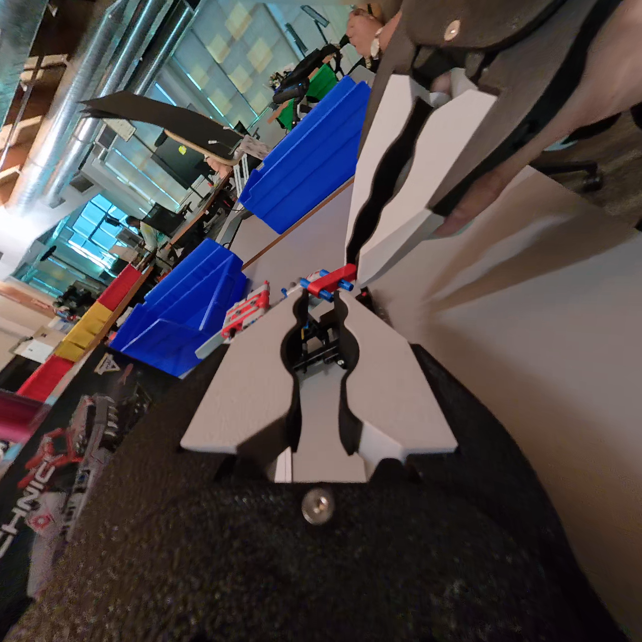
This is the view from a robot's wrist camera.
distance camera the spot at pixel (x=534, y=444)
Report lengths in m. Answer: I'd estimate 0.131 m.
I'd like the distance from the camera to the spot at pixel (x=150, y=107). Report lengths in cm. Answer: Approximately 94.8 cm.
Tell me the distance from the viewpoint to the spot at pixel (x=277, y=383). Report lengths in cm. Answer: Depth: 8.0 cm.
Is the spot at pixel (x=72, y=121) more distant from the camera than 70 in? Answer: Yes.
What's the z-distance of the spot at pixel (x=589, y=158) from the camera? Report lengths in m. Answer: The spot at pixel (x=589, y=158) sits about 1.041 m away.
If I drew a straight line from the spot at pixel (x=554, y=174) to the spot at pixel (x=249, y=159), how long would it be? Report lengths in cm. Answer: It comes to 139.8 cm.
